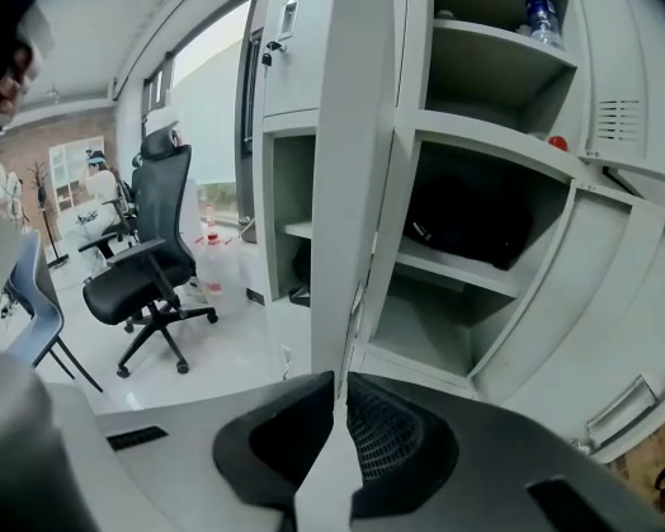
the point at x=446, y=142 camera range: 22.9 cm
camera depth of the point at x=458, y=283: 62.5 cm
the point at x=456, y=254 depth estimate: 38.6 cm
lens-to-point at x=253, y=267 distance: 117.4 cm
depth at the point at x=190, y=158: 73.7 cm
